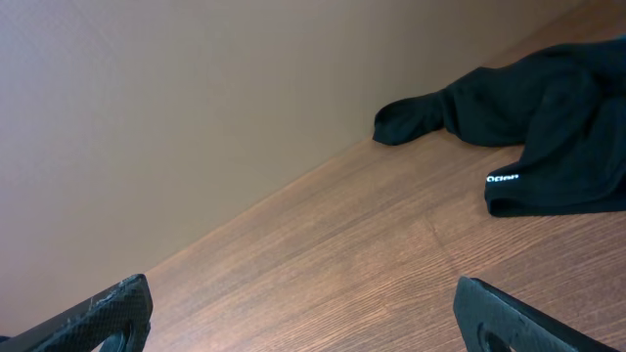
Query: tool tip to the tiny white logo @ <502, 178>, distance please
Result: About 29cm.
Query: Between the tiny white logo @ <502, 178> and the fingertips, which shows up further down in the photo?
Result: The fingertips.
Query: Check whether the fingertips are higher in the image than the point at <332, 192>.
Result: No.
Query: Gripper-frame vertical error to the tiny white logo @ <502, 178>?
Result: 6cm down.
